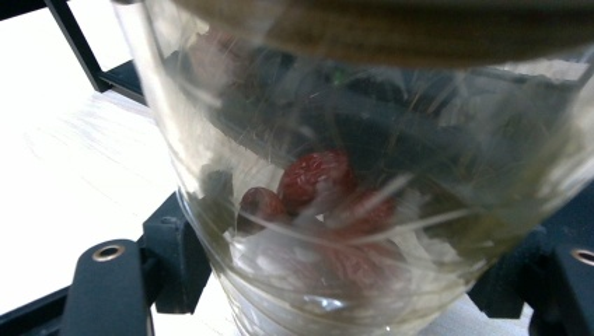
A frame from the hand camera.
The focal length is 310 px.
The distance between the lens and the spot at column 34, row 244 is 16 cm.
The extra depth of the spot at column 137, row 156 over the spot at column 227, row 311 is 7 cm.
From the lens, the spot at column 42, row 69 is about 29 cm away.
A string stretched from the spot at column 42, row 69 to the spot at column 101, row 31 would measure 9 cm.
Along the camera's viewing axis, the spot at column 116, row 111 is 25 cm out.
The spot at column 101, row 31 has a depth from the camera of 35 cm.
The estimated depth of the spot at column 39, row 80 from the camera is 28 cm.
